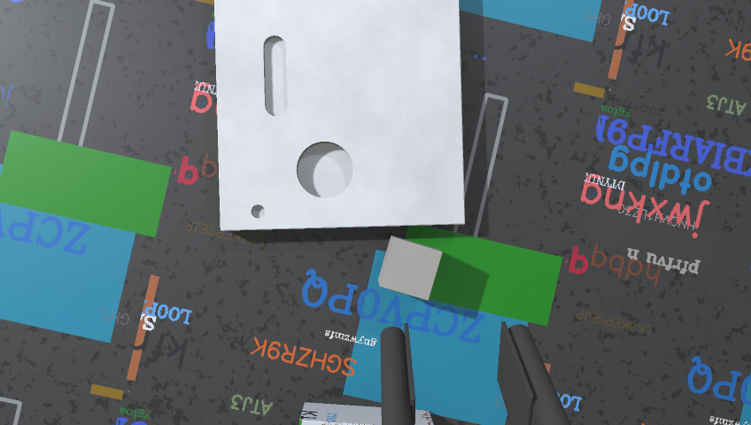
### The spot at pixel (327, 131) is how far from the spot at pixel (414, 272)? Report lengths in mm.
97

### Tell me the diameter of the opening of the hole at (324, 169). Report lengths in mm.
34

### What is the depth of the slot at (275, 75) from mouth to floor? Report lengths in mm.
4

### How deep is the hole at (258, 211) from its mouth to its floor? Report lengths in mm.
4

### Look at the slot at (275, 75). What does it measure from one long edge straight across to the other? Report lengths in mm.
13

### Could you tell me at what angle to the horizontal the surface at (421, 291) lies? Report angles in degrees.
0

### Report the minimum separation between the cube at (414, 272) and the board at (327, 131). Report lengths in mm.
6

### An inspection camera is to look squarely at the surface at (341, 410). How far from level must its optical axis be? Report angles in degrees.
0

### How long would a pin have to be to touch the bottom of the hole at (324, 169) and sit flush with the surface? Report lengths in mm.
9

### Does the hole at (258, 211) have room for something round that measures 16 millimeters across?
nope

